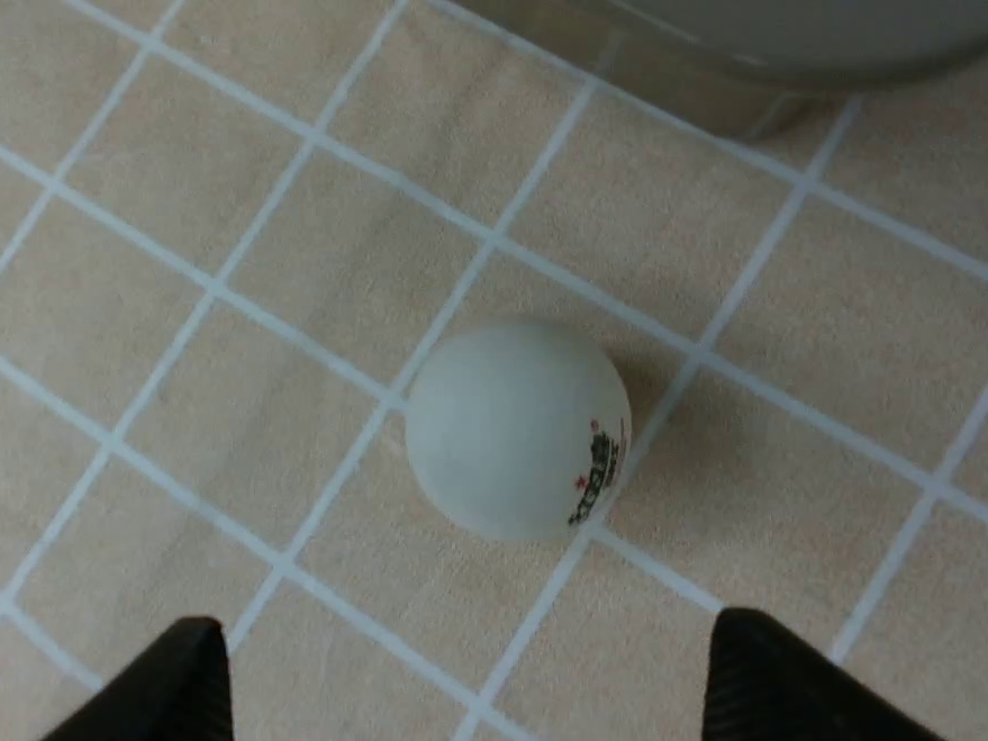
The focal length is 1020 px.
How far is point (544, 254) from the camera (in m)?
0.210
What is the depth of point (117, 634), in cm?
21.0
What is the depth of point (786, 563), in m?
0.188
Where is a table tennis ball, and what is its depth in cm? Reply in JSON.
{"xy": [520, 417], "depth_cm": 16.6}
